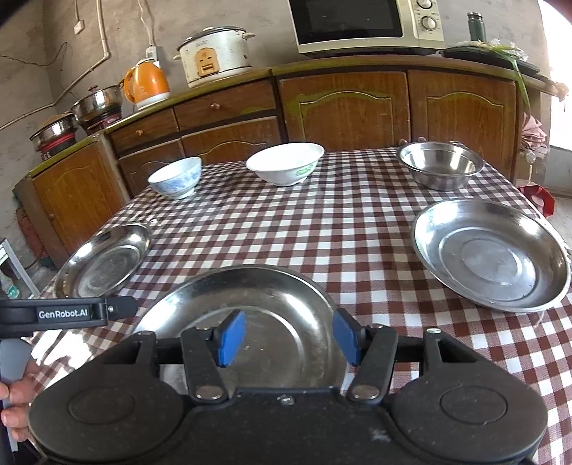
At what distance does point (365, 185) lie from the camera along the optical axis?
44.2cm

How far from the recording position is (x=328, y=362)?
0.636 ft

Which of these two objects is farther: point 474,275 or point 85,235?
point 85,235

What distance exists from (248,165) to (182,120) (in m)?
0.524

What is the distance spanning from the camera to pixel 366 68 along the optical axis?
0.578m

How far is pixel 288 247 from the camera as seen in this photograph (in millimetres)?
341

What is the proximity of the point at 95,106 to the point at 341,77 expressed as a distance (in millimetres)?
1146

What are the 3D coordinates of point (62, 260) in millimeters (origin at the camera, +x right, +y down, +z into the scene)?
(-1215, 53, 1062)

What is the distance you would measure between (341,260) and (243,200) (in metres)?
0.250

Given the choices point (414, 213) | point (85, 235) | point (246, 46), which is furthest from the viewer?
point (85, 235)

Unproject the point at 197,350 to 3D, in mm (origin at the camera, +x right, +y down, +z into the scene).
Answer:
(-28, 31, 76)

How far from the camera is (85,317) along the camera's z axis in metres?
0.134

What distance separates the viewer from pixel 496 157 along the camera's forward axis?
23.60 inches

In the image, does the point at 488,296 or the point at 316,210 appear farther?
the point at 316,210

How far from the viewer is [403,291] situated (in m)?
0.243

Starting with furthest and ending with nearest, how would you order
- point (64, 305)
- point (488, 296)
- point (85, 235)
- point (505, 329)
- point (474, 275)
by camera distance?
1. point (85, 235)
2. point (474, 275)
3. point (488, 296)
4. point (505, 329)
5. point (64, 305)

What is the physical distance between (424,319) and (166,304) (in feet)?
0.852

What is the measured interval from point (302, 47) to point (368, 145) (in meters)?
0.374

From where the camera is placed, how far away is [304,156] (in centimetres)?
51.9

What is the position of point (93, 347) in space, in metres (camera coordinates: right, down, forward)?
(-0.241, 0.120, 0.251)

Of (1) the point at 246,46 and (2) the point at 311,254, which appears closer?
(2) the point at 311,254

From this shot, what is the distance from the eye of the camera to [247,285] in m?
0.279

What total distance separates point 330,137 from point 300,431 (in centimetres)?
78.9
